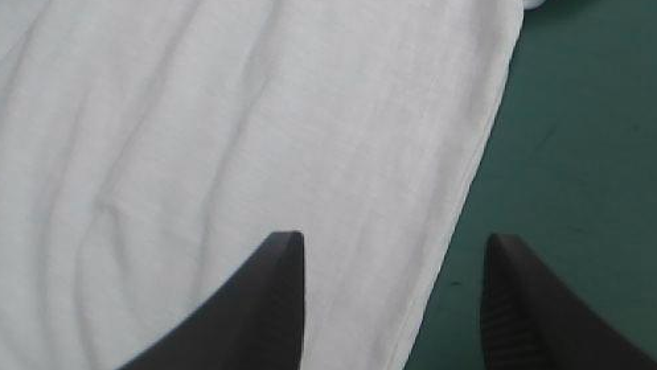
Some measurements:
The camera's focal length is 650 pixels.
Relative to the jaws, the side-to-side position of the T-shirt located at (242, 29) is 8 centimeters left.
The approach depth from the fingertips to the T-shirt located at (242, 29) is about 23 centimeters.
